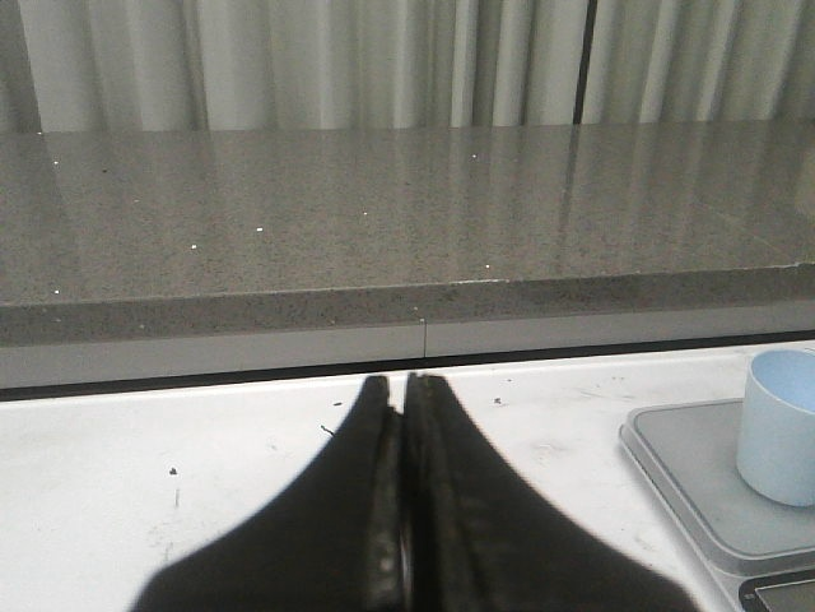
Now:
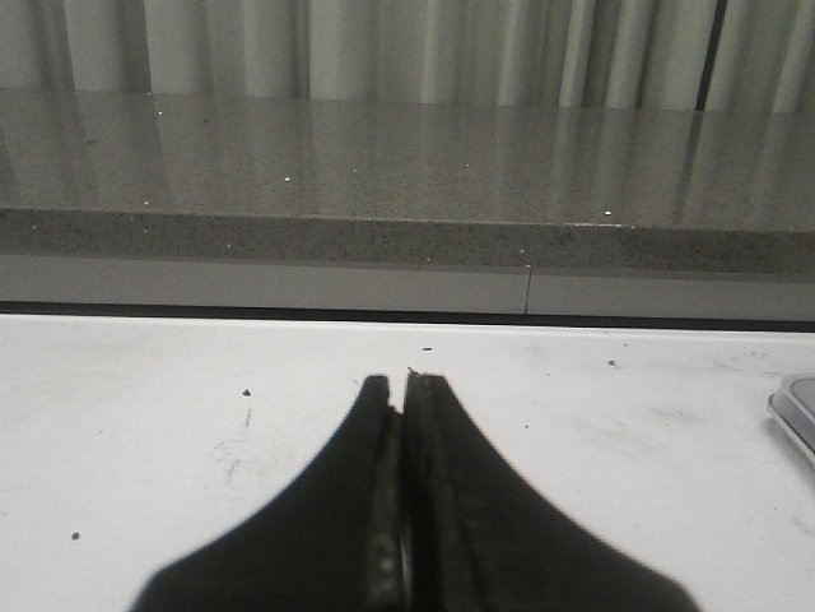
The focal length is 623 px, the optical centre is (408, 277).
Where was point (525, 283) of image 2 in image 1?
[421, 331]
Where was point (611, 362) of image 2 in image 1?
[497, 400]
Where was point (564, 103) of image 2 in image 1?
[455, 123]
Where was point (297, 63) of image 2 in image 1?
[193, 94]
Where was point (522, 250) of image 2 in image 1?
[416, 307]
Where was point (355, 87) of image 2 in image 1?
[254, 117]
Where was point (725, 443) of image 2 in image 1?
[586, 471]
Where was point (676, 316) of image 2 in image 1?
[552, 349]
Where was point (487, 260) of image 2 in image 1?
[385, 318]
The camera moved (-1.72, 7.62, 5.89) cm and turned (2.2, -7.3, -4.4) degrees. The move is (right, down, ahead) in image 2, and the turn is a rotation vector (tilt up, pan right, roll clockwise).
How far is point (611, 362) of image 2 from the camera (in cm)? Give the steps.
Same point in image 1: (497, 400)
Lens distortion: small
Without the rotation = (497, 400) rotated by (-2.2, 7.3, 4.4) degrees = (570, 438)
Shift in y = 438 - 362 = 76 px
Pixels from centre = 438 - 277 = 161 px
Depth = (focal length * move down - pixels from centre * move ahead) / shift = (623 * 7.62 - 161 * 5.89) / 76 = (4747.26 - 948.29) / 76 = 3798.97 / 76 = 50.0 cm
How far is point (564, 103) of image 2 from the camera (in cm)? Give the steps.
Same point in image 1: (455, 123)
Lens distortion: small
Without the rotation = (455, 123) rotated by (-2.2, 7.3, 4.4) degrees = (546, 153)
Shift in y = 153 - 103 = 50 px
Pixels from centre = 153 - 277 = -124 px
Depth = (focal length * move down - pixels from centre * move ahead) / shift = (623 * 7.62 - (-124) * 5.89) / 50 = (4747.26 - (-730.36)) / 50 = 5477.62 / 50 = 109.6 cm
